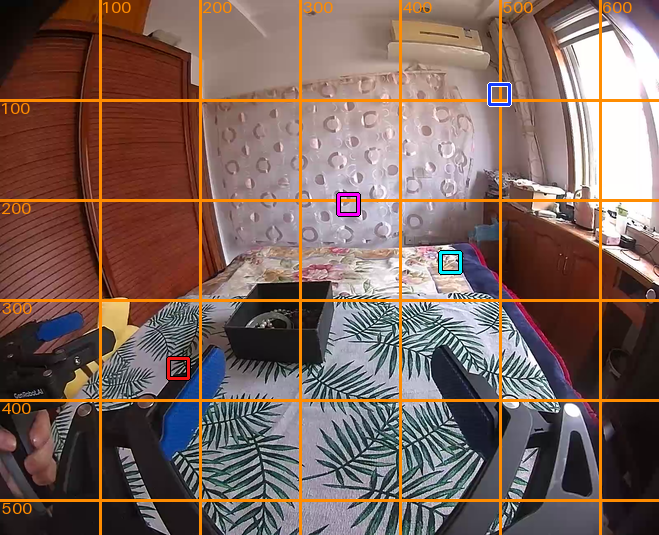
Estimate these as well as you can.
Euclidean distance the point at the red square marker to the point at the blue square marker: 2.68 meters.
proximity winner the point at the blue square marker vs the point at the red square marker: The point at the red square marker.
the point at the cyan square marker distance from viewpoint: 1.21 meters.
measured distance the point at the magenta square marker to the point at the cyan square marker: 1.12 meters.
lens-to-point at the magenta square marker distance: 2.07 meters.
